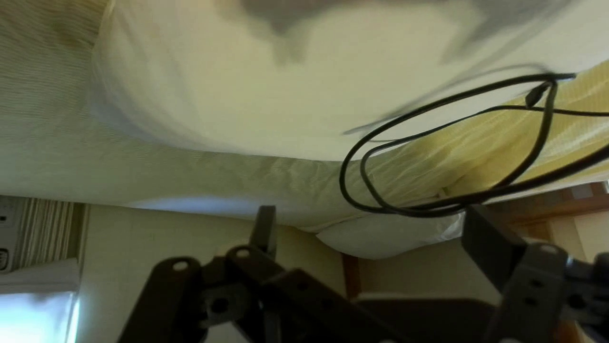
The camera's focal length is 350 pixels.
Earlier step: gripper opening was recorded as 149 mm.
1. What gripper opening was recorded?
The recorded gripper opening was 149 mm.
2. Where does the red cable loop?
The cable is black, not red, and it loops on the right side of the view.
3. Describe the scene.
The view looks past dark gripper parts at pale fabric, with a large smooth whitish surface at the top. A black cable loops across the right side over yellowish striped cloth. A bright patch shows in the lower left corner.
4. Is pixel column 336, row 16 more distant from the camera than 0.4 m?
nope
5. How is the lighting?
The lighting is uneven, with a bright patch at the lower left and soft shadows on the pale surfaces.
